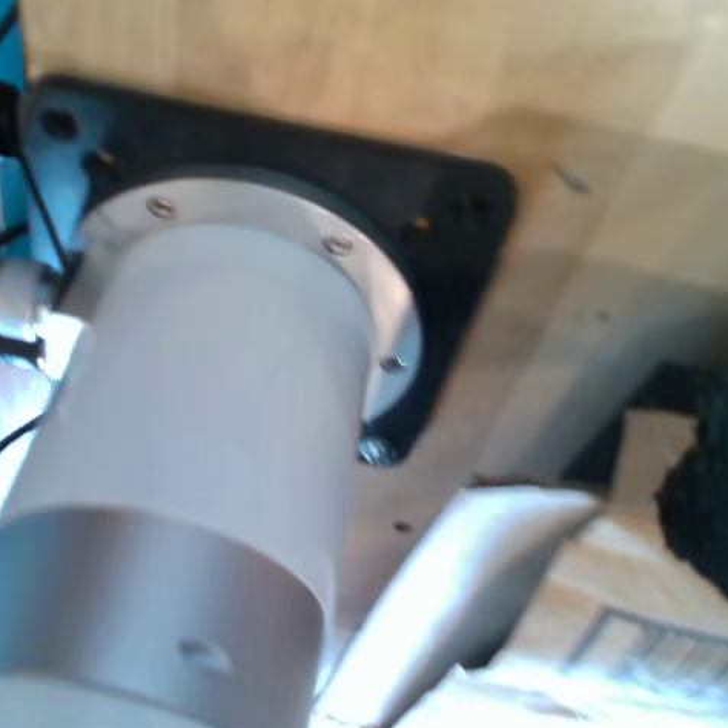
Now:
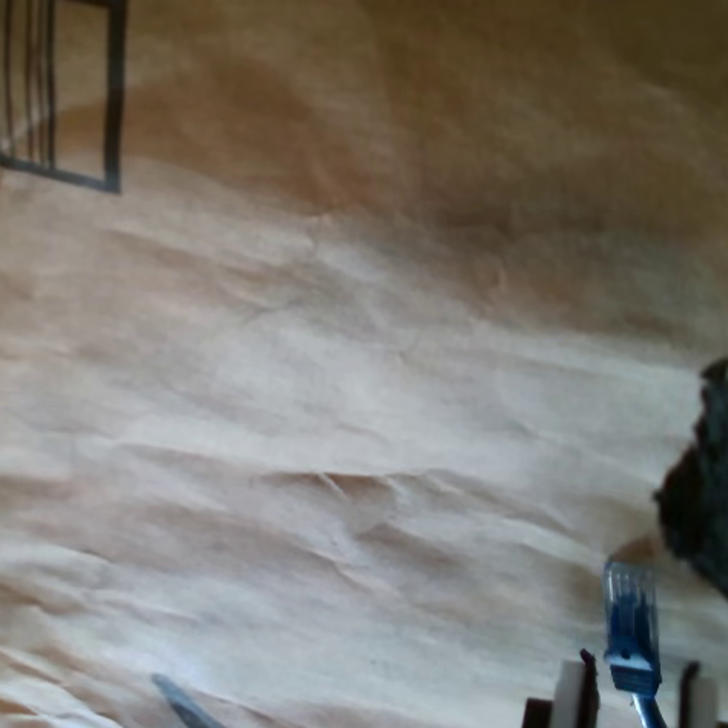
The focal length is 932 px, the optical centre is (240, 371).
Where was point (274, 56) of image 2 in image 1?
out of view
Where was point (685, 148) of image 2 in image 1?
out of view
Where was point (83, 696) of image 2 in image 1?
out of view
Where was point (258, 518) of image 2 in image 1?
out of view
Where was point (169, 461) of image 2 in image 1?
out of view
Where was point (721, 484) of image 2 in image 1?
on the gripper
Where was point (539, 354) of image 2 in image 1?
out of view
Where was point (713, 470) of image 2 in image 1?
on the gripper
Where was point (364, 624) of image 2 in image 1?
out of view
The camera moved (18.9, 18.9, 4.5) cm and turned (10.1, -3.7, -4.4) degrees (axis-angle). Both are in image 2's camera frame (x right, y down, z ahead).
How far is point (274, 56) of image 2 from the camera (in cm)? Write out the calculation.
In image 1: out of view, so can't triangulate
Estimated depth ≈ 15.6 cm
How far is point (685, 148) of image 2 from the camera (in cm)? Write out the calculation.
In image 1: out of view, so can't triangulate
Estimated depth ≈ 14.9 cm
